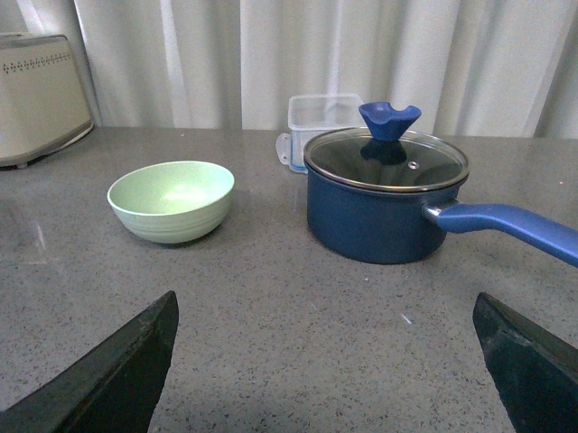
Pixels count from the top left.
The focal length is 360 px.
- The surface at (169, 106) vs the surface at (301, 127): is the first one farther from the camera? (yes/no)
- yes
- does the surface at (23, 89) exceed 0.2 metres in distance from the camera
(yes/no)
- yes
- please estimate depth for the surface at (293, 253)
[metres]
- Maybe 0.370 metres.
- Next, the distance between the surface at (537, 133) and the surface at (293, 253). [metres]
- 0.651 metres or so.
- How far is the surface at (479, 244) from the surface at (301, 127) (metres)?
- About 0.280 metres apart.
- Estimate the distance that separates the surface at (169, 106) and the surface at (190, 125). [metres]
- Looks like 0.056 metres.
